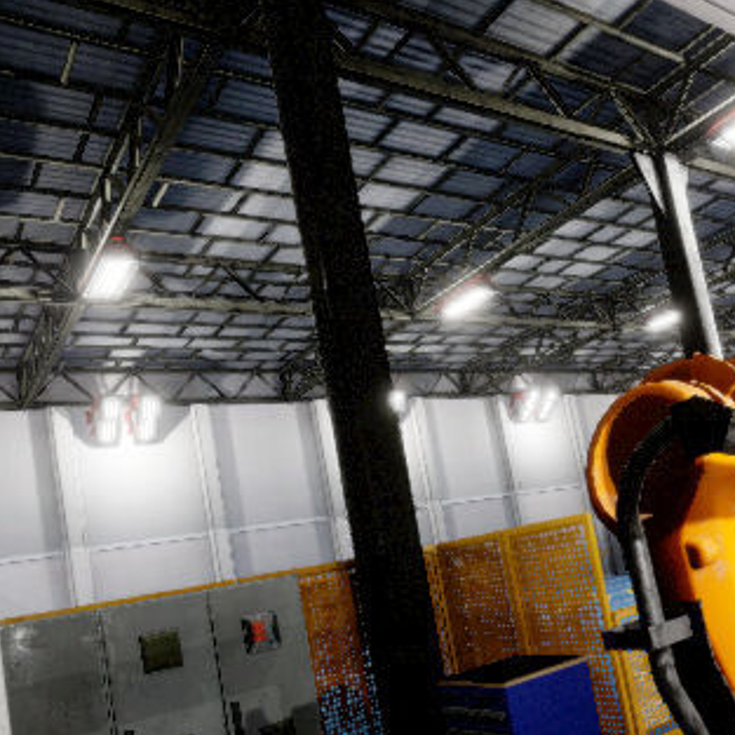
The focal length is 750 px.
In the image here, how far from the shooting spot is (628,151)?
12461 mm

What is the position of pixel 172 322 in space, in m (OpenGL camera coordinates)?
(-4.80, 0.94, -19.97)

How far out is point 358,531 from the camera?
6.14 metres

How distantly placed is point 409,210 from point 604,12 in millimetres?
5631

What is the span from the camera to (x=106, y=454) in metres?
21.8

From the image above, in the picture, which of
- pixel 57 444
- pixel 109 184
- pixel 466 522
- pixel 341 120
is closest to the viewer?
pixel 341 120

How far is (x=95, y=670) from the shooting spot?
4560 mm

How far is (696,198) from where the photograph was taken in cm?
1747

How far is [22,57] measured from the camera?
10583 mm

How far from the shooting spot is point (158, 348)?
70.9ft

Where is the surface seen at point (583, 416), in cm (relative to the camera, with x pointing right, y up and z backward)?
(954, -230, -3212)

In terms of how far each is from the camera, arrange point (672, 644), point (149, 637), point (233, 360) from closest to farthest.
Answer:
1. point (672, 644)
2. point (149, 637)
3. point (233, 360)

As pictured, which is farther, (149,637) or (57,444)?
(57,444)

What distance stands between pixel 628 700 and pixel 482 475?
23.5 m

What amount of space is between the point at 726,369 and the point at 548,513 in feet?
96.2

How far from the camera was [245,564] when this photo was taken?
22.6 meters

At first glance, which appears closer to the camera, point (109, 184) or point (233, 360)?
point (109, 184)

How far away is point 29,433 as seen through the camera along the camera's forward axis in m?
21.1

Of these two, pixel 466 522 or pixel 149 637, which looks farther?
pixel 466 522

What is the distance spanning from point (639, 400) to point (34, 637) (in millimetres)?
4160

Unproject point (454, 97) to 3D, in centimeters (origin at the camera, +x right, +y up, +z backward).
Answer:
(121, 346, -1049)

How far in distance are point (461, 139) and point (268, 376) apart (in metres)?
13.2

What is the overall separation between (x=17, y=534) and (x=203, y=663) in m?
17.3
